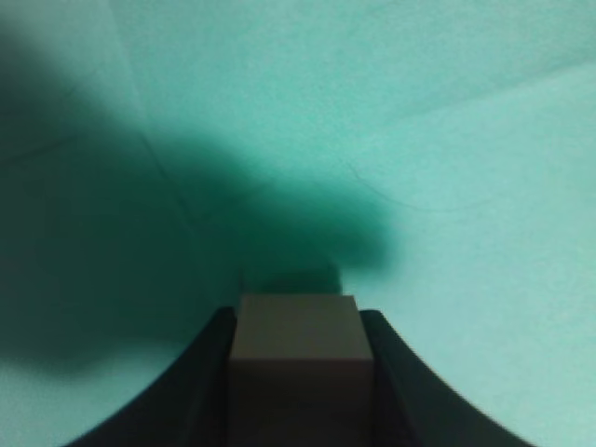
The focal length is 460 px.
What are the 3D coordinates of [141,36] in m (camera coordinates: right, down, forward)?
(-0.041, -0.044, 0.120)

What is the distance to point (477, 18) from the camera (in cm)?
11.9

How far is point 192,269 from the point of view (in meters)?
0.13

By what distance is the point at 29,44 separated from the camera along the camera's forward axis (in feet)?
0.39

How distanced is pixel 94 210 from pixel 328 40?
7.8 cm

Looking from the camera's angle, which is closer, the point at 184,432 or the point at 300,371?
the point at 184,432

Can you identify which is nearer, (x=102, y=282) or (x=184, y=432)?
(x=184, y=432)

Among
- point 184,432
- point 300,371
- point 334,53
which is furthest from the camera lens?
point 334,53

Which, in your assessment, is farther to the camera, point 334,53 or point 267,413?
point 334,53

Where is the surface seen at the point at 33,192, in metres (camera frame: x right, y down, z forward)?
(-0.072, -0.004, 0.125)

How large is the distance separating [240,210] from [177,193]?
1.8 cm

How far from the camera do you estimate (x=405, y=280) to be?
0.13 metres

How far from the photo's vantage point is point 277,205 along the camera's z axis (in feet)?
0.42

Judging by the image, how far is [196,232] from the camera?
128mm

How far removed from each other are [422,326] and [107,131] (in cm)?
10.4

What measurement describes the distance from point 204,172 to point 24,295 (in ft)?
0.20

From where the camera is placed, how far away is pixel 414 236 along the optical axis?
12.9cm

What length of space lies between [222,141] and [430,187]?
2.31 inches

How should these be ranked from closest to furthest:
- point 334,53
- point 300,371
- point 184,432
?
point 184,432 < point 300,371 < point 334,53

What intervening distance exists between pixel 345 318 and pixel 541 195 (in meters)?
0.07

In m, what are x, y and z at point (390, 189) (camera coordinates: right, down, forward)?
(0.025, -0.005, 0.127)

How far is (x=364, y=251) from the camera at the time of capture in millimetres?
130

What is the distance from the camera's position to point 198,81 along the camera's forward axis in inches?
4.78
